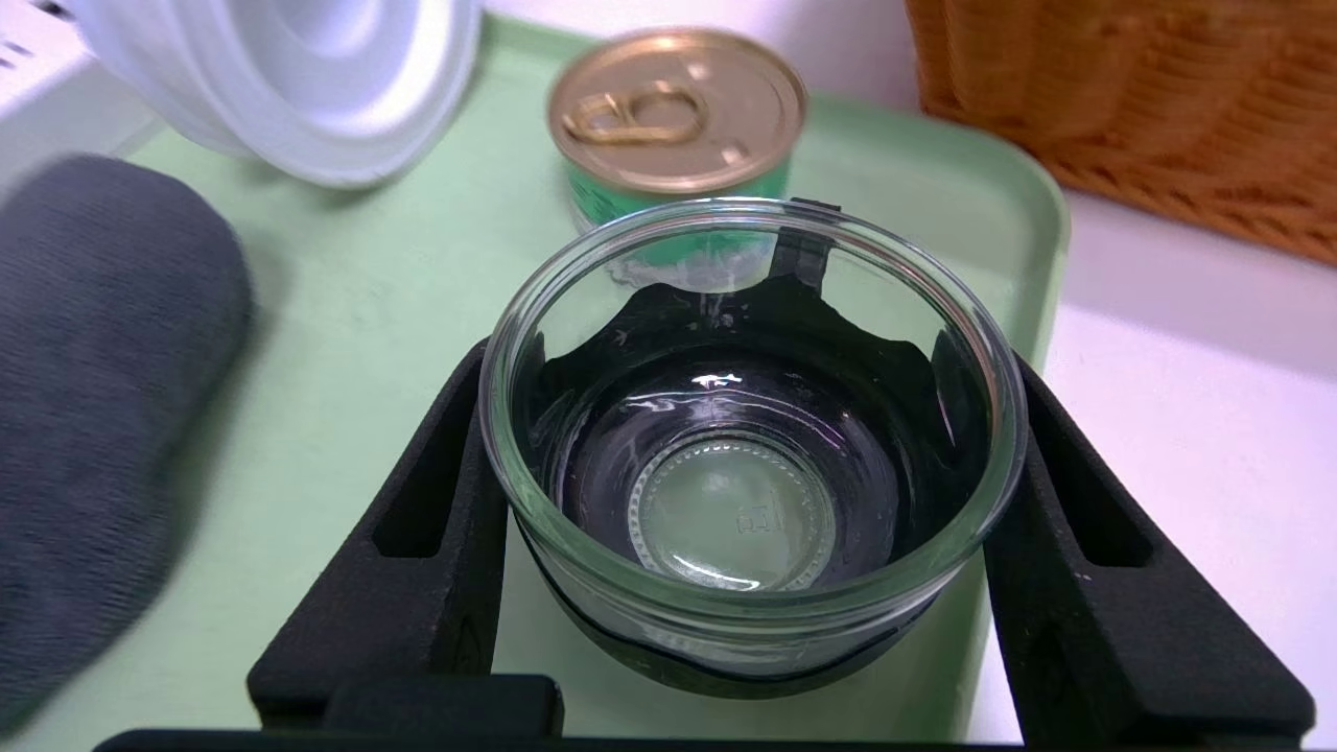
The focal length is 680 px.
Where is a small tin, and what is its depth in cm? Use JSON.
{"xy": [680, 100], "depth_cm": 17.7}
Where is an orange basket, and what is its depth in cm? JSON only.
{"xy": [1163, 95], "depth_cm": 16.5}
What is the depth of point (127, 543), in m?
0.134
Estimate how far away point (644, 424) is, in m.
0.142
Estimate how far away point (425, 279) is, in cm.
20.7
